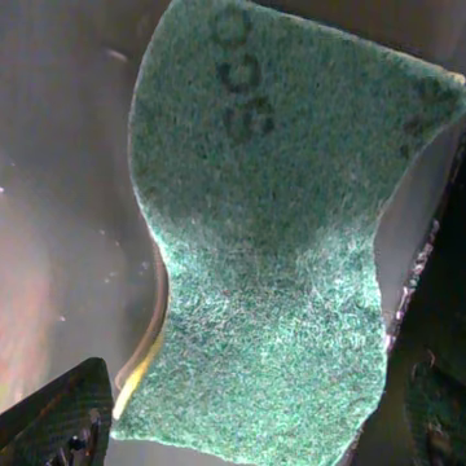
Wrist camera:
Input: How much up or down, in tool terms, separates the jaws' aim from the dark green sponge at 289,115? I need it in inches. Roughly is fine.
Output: up 2
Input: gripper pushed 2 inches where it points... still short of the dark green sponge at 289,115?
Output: No.
